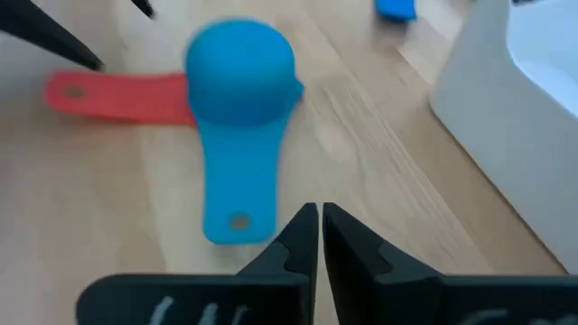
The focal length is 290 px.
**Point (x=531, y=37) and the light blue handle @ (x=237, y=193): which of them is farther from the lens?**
Point (x=531, y=37).

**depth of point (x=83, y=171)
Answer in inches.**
~5.7in.

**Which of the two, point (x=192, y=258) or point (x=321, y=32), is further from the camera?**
Point (x=321, y=32).

